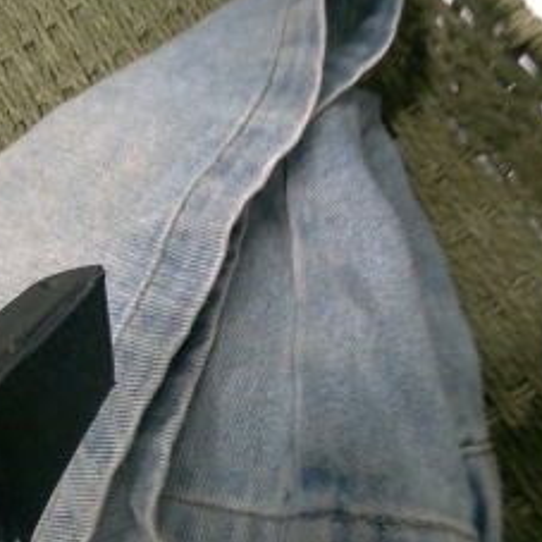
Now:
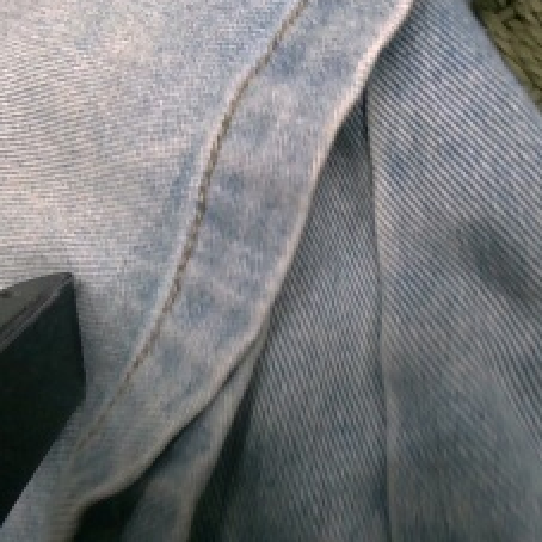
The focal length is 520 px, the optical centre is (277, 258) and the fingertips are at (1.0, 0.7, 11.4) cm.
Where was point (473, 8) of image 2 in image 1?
[379, 112]
